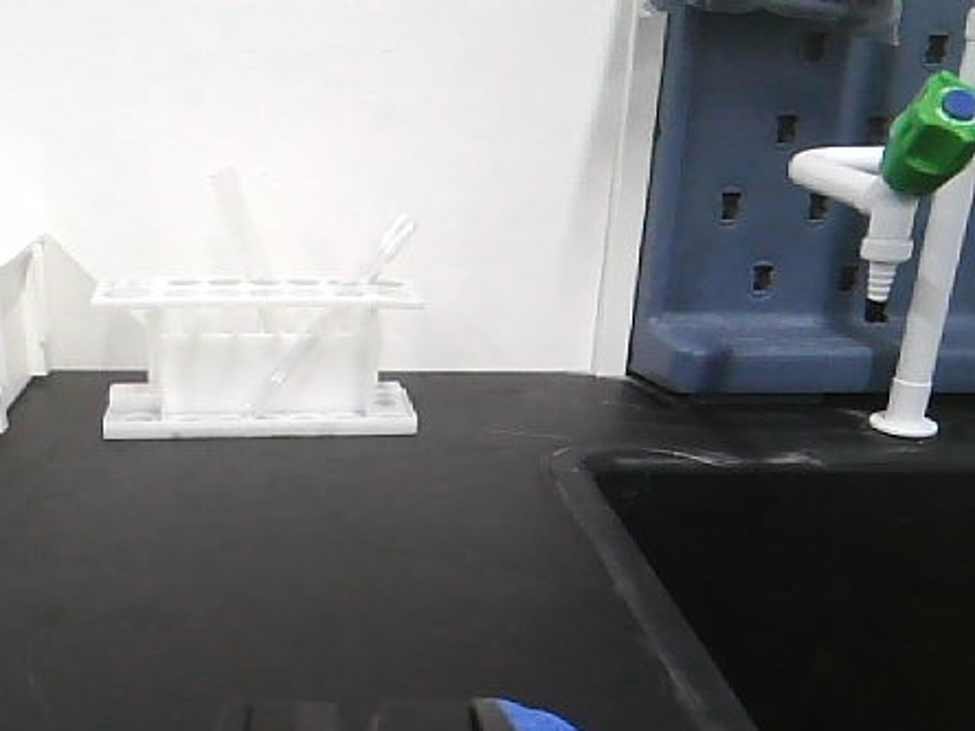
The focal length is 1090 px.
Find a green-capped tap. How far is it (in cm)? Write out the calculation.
Position in the image: (947, 121)
Endpoints: (906, 110), (969, 162)
Span in pixels = √((969 − 906)² + (162 − 110)²) = 82 px
True span ≈ 4.5 cm
Distance = focal length × true span / span in pixels = 1090 × 4.5 / 82 = 59.8 cm
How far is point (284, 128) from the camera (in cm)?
83.7
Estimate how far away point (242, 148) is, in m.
0.839
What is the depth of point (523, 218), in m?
0.883
